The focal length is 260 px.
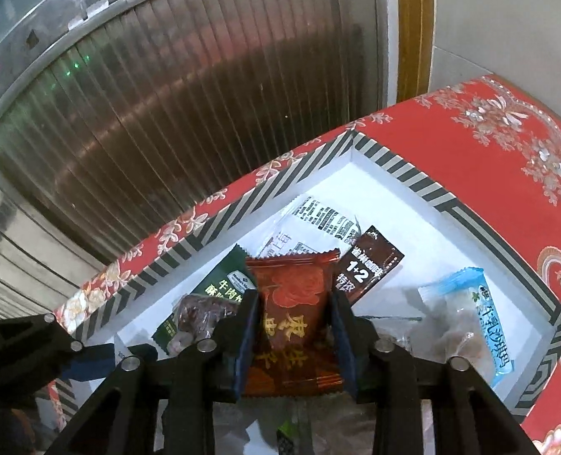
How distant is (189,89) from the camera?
330 millimetres

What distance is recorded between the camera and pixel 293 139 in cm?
50.2

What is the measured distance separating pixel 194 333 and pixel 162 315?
0.222 ft

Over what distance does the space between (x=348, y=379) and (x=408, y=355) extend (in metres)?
0.022

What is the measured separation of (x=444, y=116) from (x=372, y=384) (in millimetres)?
302

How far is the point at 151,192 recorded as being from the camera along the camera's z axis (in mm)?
415

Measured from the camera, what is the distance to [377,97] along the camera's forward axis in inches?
20.85

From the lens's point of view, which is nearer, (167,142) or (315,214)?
(315,214)

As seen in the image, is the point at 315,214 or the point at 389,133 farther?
the point at 389,133

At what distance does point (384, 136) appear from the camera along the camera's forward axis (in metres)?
0.233

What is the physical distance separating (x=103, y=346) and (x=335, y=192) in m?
0.197

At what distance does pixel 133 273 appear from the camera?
8.19 inches

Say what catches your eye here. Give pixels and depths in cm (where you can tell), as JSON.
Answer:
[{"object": "ribbed metal shutter", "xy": [163, 123], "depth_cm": 34.5}, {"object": "dark green packet", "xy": [221, 294]}, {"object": "red-brown packet", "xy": [292, 298], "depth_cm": 11.4}, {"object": "light blue packet", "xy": [483, 318], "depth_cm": 10.5}]

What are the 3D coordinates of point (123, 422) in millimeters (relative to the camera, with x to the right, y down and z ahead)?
(-42, 50, 43)

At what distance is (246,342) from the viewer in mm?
86

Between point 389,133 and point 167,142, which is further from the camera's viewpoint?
point 167,142

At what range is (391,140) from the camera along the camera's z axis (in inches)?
8.98

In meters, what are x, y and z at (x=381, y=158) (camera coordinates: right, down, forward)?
(0.077, -0.053, 0.181)
